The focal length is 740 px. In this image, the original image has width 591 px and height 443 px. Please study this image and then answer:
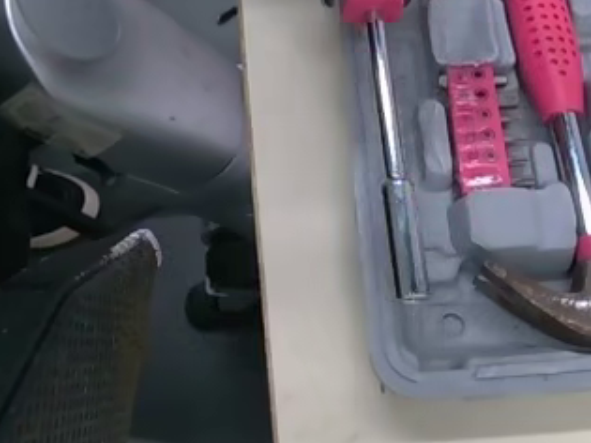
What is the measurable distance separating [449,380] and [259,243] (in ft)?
0.257

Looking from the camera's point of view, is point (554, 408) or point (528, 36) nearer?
point (554, 408)

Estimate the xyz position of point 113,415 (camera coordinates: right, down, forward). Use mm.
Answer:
(-21, 22, 86)

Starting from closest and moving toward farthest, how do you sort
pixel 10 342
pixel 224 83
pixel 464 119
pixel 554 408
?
pixel 10 342
pixel 554 408
pixel 464 119
pixel 224 83

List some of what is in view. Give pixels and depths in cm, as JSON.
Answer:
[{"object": "case", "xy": [543, 351], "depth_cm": 21.3}]

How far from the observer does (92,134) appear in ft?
1.231

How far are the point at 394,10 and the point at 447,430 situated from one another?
0.131 m

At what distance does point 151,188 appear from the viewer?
44.8 cm

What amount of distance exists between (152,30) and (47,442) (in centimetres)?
35.3

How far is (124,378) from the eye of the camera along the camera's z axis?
90 millimetres

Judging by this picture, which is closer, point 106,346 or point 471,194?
point 106,346

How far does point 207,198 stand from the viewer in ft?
1.504

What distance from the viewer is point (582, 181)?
22.6 centimetres

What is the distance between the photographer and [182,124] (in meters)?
0.404

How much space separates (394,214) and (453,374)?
5.3 centimetres

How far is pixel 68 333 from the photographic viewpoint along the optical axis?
2.90 inches

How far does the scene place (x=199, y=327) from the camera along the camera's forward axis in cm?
95.9

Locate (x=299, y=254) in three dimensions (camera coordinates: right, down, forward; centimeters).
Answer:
(0.1, 1.1, 24.3)
